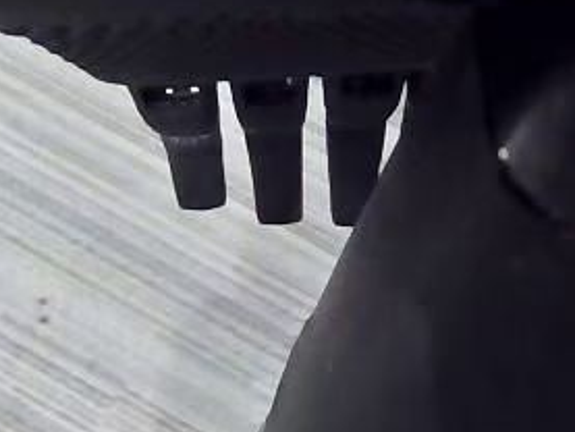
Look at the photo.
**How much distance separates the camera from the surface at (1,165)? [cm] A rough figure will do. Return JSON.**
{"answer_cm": 59}

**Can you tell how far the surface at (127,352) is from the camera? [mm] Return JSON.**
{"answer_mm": 550}

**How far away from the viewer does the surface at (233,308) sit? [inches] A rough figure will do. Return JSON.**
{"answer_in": 23}

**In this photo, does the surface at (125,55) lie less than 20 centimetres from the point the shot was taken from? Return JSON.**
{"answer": true}

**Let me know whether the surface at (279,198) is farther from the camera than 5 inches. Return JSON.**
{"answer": true}

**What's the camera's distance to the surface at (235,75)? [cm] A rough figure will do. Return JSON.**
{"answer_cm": 9}

